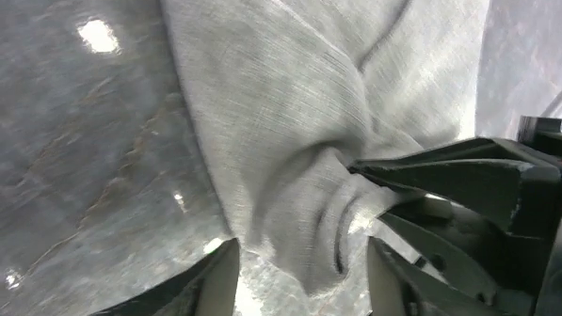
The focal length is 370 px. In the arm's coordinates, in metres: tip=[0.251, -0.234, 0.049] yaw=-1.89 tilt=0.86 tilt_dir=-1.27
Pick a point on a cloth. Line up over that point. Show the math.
Cloth: at (313, 73)
Where the gripper would land: (244, 215)
Offset right in the picture ≈ 0.037 m
Offset up in the picture ≈ 0.063 m
Picture right, in the arm's axes = (cos(yaw), sin(yaw)) = (cos(-1.89), sin(-1.89)) = (-0.314, -0.949)
Picture up, in the arm's axes = (-sin(yaw), cos(yaw)) = (0.949, -0.314)
Move = offset right * picture right + offset up * picture up = 0.037 * (-0.314, -0.949) + 0.063 * (0.949, -0.314) = (0.048, -0.055) m
New position = tip + move = (0.251, -0.234) + (0.048, -0.055) = (0.299, -0.289) m
Length of the move = sqrt(0.048^2 + (-0.055)^2) = 0.073 m
Lined up before the move (within 0.02 m)? 0.073 >= 0.02, so no
